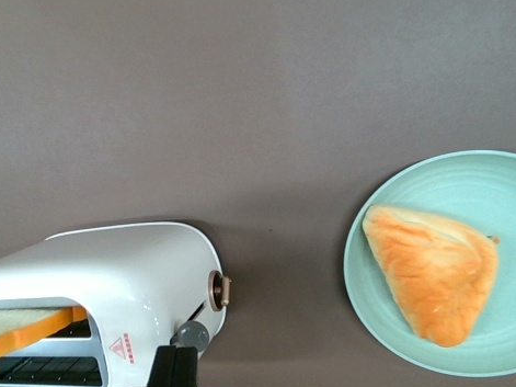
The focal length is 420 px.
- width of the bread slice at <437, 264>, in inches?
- Measured across, the bread slice at <437, 264> comes to 4.3 in.
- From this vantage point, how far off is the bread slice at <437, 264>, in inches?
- Looking through the camera, the bread slice at <437, 264> is about 13.2 in away.
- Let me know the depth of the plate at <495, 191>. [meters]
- The depth of the plate at <495, 191> is 0.346 m.
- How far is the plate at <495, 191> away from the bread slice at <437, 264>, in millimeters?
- Straight-line distance, the plate at <495, 191> to the bread slice at <437, 264>: 82 mm.
